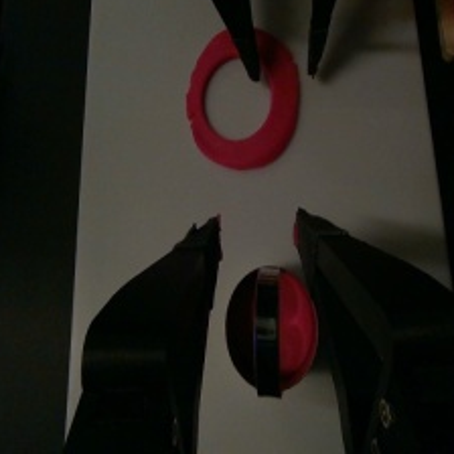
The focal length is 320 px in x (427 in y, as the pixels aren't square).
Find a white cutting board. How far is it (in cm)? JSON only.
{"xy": [359, 157], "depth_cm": 22.0}
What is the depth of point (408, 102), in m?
0.22
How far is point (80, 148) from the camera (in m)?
0.25
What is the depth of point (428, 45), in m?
0.23
